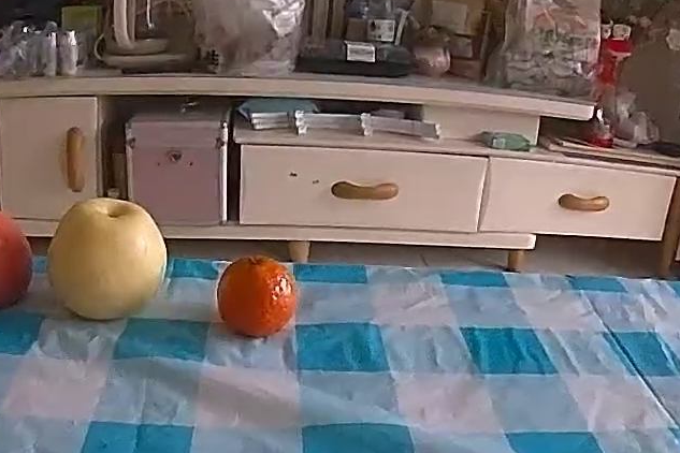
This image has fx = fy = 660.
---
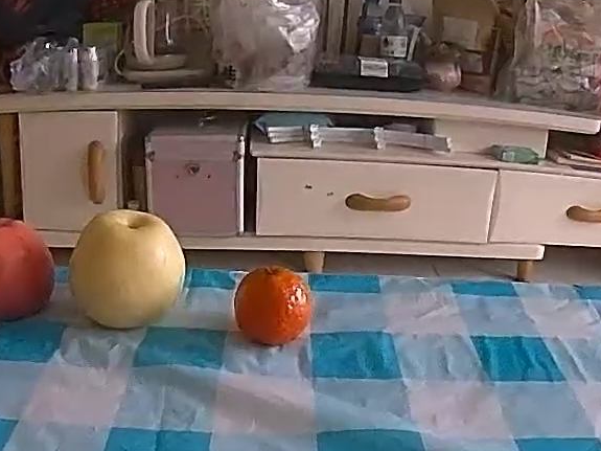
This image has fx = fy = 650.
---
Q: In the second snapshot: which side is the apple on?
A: left
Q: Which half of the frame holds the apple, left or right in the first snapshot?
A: left
